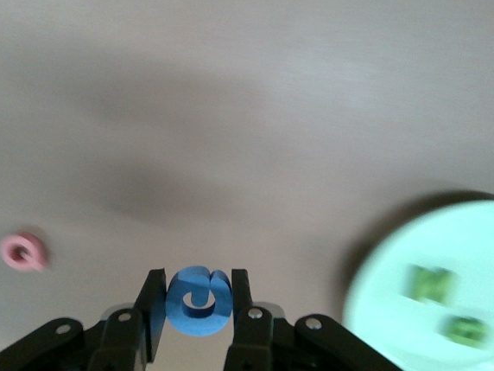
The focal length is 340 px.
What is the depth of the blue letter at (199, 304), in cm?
14.6
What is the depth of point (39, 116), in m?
0.260
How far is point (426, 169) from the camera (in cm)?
26.0
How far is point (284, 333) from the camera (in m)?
0.112
